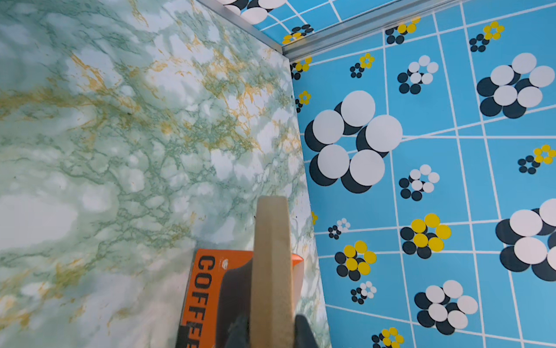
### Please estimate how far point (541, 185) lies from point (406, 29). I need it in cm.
37.8 cm

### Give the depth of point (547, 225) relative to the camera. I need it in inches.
21.7 in

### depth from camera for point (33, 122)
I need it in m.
0.212 m

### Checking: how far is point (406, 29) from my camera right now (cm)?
62.3 cm

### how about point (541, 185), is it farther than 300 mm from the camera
yep

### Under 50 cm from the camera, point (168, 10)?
yep

